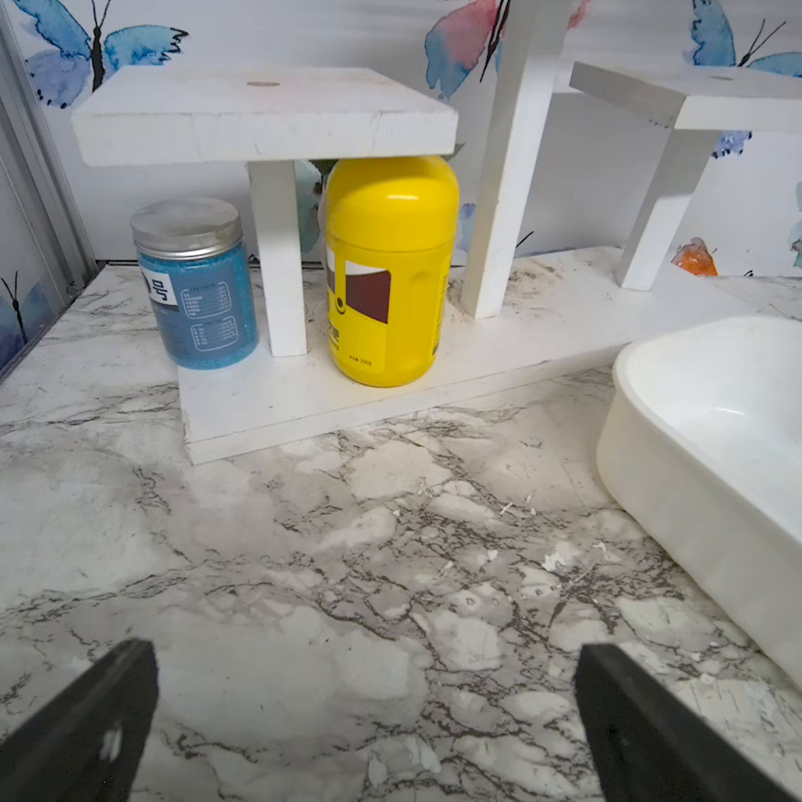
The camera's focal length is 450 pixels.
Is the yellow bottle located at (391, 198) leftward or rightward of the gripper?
right
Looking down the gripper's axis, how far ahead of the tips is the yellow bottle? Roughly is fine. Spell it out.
seven inches
